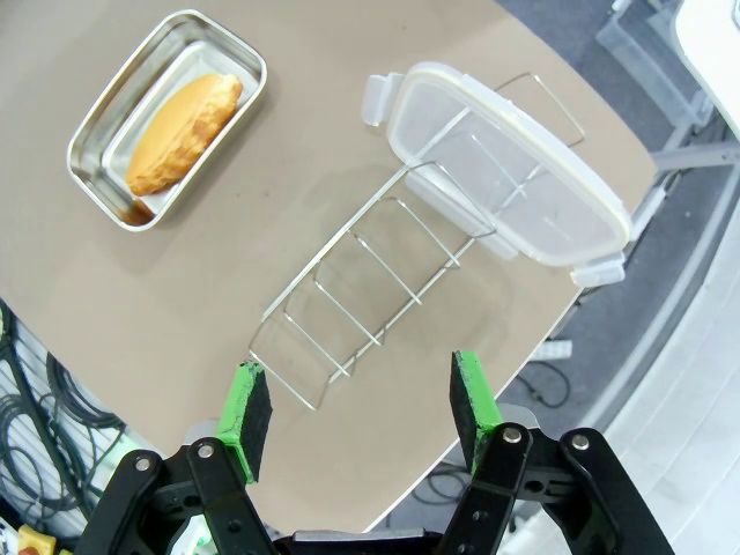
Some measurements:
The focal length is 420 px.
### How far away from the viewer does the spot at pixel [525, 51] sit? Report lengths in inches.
14.7 inches

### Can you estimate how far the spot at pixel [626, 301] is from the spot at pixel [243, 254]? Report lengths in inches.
48.2 inches

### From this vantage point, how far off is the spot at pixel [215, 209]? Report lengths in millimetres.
377 millimetres

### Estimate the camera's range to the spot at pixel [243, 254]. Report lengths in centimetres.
38.0 centimetres

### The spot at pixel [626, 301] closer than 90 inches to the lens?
yes

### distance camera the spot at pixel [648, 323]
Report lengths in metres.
1.184 metres

